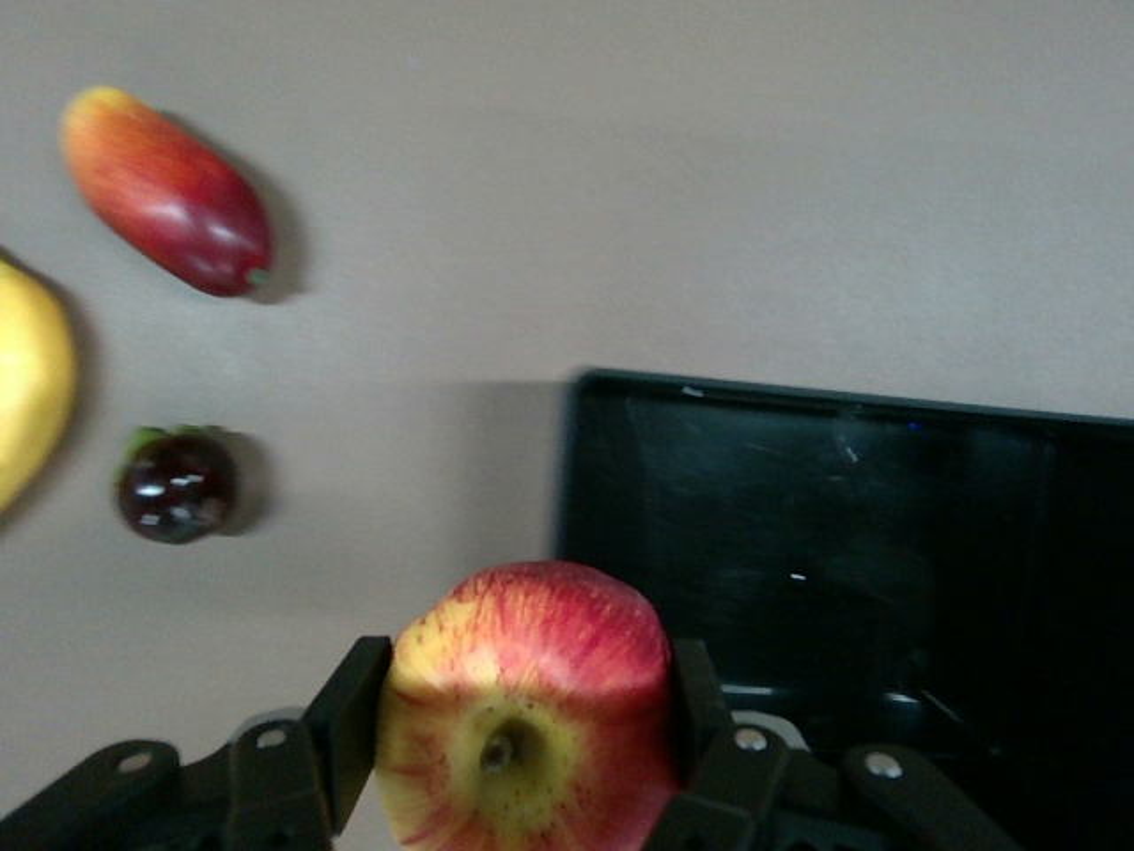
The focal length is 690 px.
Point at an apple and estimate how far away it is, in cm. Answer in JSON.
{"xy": [523, 701], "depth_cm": 13.4}
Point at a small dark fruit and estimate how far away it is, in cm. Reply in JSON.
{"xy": [176, 486], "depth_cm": 35.3}
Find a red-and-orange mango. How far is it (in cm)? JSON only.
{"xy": [167, 190], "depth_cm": 33.0}
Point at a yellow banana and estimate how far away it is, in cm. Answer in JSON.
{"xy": [23, 383], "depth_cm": 35.9}
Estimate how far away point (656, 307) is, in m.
0.402
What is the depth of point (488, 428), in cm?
40.5
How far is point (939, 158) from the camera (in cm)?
40.2
